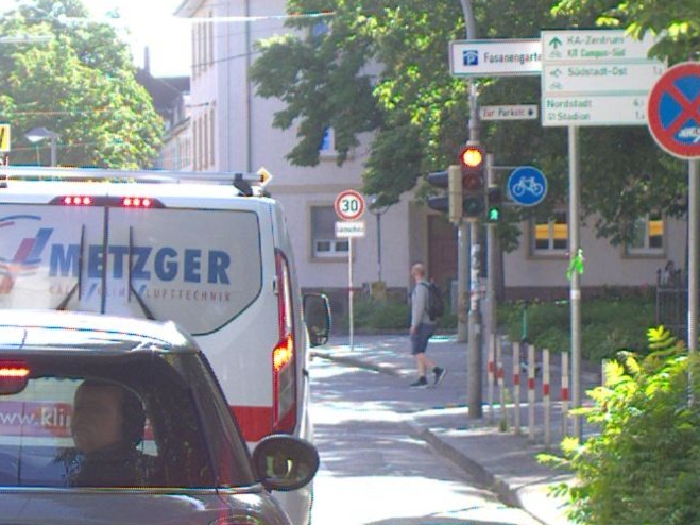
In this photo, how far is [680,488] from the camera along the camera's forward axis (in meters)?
20.8

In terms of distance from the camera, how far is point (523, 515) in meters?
25.8

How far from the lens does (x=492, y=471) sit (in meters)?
31.5

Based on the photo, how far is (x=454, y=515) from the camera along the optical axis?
25404 millimetres

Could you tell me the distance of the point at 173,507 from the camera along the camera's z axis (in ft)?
27.5
